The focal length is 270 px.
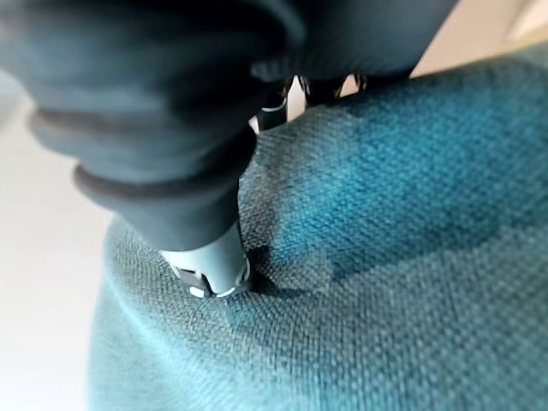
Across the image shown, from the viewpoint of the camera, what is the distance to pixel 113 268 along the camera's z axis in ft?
0.490

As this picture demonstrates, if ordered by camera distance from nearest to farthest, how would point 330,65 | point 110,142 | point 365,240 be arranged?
point 110,142 → point 330,65 → point 365,240

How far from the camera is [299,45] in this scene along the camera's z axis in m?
0.065

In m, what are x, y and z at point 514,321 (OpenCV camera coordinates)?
(0.068, 0.028, 0.073)

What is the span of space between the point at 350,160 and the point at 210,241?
2.30 inches

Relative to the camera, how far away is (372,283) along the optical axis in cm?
9.4

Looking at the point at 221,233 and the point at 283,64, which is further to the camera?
the point at 221,233

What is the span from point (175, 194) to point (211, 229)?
0.023 metres

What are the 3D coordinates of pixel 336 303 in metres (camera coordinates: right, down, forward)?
(0.027, 0.031, 0.098)

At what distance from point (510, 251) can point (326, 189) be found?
5.6cm

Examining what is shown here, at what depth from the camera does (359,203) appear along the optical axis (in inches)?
3.83

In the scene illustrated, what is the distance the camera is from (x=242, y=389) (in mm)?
113

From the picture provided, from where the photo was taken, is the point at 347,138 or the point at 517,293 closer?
the point at 517,293

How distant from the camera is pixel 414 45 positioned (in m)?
0.075

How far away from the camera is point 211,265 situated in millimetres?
99

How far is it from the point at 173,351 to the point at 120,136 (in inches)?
4.57

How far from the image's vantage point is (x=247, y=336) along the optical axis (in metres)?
0.112
